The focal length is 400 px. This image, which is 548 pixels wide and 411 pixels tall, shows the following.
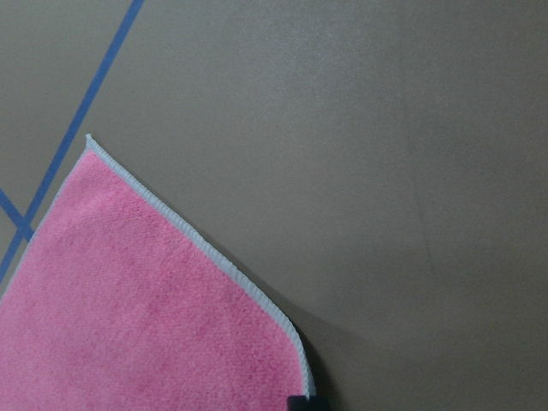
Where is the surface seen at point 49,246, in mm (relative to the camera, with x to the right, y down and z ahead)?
(-156, 29, 274)

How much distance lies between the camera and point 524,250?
0.149 meters

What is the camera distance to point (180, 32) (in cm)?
24.2

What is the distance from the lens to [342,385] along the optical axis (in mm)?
175

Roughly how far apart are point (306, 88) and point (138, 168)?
0.386 ft

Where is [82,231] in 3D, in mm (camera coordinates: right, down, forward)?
(-125, 18, 257)

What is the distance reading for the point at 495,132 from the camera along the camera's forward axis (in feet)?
0.517

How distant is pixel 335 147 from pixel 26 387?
26.1cm

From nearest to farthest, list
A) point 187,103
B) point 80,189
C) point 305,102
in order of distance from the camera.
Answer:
point 305,102, point 187,103, point 80,189

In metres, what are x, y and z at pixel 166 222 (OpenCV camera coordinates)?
(-0.062, 0.010, 0.227)

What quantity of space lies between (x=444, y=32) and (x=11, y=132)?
1.051 feet

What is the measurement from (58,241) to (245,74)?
17.1cm

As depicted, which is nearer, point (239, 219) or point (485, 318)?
point (485, 318)

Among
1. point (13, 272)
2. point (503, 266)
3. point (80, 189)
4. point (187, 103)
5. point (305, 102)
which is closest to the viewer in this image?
point (503, 266)

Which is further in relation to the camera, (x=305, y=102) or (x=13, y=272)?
(x=13, y=272)

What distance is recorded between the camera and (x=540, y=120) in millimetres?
151

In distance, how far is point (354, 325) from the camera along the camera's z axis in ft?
0.576

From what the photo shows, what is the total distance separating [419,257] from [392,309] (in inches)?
1.00

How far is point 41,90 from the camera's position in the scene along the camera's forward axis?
0.994 feet

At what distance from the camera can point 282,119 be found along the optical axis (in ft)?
0.667

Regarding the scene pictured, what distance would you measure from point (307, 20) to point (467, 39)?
7.8 centimetres

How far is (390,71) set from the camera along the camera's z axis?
18.0 cm

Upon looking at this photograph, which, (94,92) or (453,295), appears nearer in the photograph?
(453,295)
